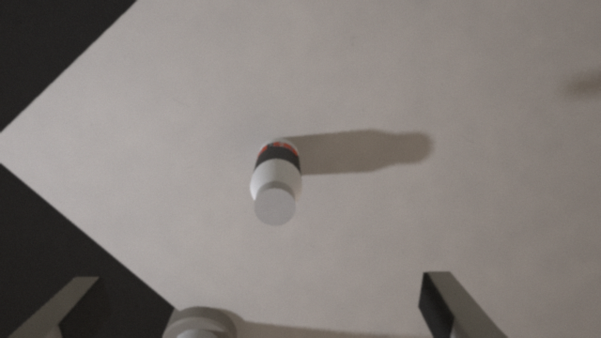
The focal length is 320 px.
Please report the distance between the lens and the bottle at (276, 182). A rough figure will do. 9 inches
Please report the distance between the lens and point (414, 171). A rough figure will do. 13 inches
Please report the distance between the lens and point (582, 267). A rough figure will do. 16 inches
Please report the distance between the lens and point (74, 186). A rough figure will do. 13 inches
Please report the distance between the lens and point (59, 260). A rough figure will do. 48 inches
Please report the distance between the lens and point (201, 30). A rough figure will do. 11 inches
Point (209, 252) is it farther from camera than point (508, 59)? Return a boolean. true
